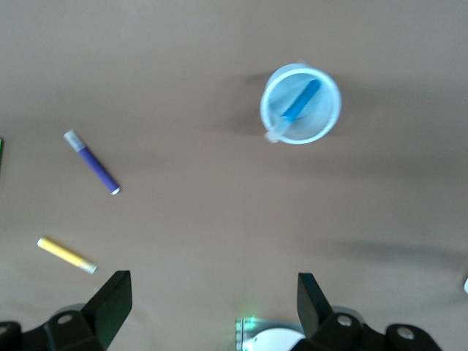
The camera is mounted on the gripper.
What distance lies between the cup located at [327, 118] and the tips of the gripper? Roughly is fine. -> 27 centimetres
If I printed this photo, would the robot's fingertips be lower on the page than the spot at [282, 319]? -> No
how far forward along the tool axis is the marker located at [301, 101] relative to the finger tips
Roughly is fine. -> 23 centimetres
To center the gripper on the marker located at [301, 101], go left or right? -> Right
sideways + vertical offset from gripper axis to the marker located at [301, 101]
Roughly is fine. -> Right 10 centimetres, up 13 centimetres
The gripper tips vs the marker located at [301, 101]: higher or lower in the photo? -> Lower
